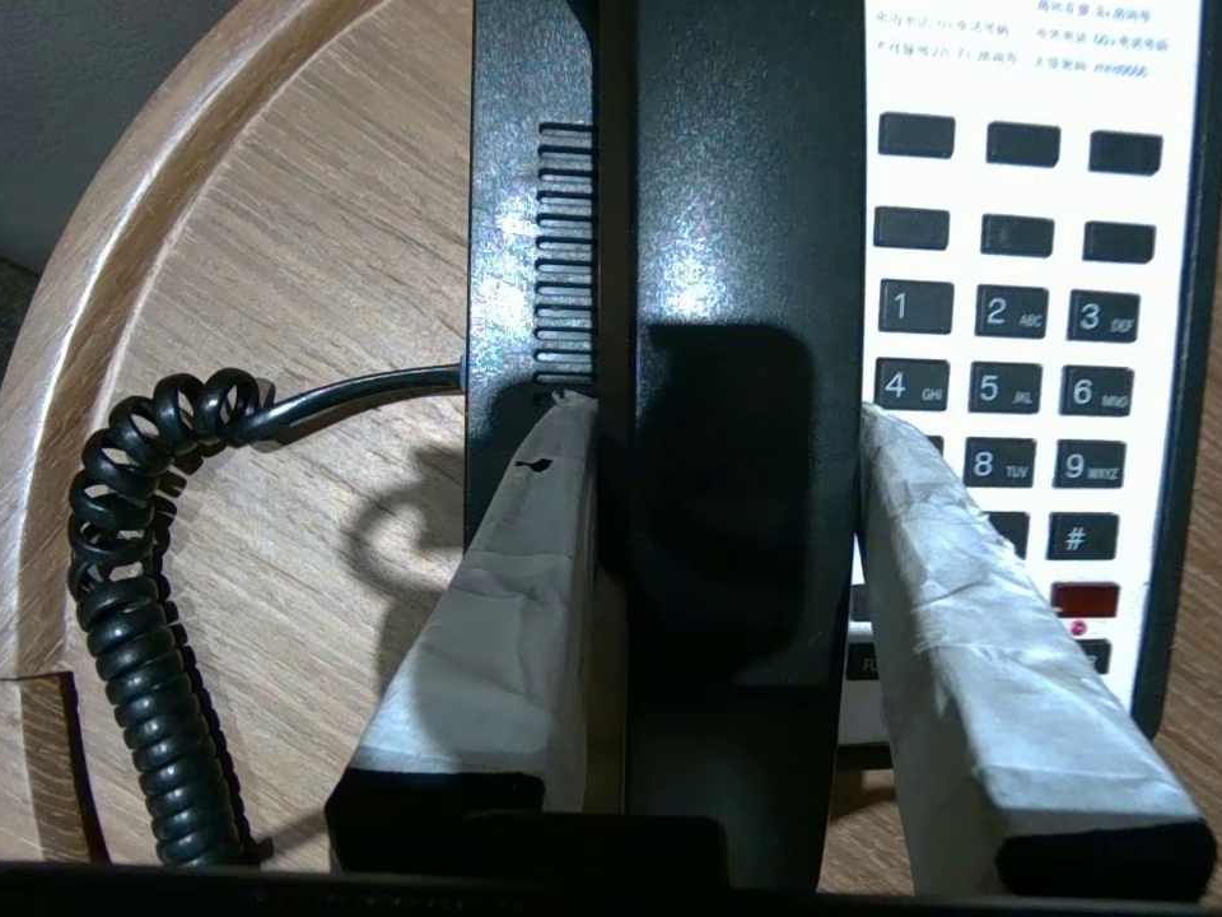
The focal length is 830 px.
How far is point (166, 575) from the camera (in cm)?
18.8
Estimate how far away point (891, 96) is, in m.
0.157
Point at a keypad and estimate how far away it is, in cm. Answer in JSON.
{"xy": [1010, 313], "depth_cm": 16.3}
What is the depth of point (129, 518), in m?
0.178
